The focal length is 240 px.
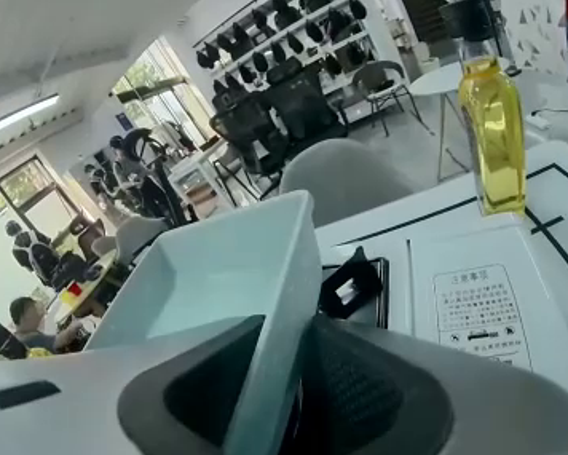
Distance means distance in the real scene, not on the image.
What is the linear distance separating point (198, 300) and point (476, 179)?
0.31m

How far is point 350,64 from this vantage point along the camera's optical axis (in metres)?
2.23

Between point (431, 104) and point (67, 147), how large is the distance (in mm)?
5791

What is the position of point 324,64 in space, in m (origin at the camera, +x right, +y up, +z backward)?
(0.456, 1.789, -2.292)

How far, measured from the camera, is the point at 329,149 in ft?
1.98

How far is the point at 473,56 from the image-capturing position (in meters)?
0.13

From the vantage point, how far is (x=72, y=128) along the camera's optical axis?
348.7cm

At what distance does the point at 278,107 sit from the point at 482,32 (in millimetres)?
2193

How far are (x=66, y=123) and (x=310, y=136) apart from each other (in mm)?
4657

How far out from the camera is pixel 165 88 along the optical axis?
5237mm

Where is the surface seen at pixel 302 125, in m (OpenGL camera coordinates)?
(0.169, 0.931, -2.076)

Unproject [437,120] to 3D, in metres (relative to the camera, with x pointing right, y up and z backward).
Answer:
(1.496, 0.999, -1.953)

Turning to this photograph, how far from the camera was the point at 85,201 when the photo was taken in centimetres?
351.6

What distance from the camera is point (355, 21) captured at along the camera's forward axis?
198.8 centimetres

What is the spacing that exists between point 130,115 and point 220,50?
11.641ft

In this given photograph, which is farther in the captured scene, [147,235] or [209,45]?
[209,45]

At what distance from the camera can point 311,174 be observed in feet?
2.08

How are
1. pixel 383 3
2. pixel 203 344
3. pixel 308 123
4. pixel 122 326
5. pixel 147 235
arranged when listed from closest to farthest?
1. pixel 203 344
2. pixel 122 326
3. pixel 147 235
4. pixel 308 123
5. pixel 383 3

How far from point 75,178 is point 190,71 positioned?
13.639 feet

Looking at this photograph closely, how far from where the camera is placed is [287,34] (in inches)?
83.46

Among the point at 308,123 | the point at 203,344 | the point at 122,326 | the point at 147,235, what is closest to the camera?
the point at 203,344

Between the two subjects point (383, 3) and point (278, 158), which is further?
point (383, 3)
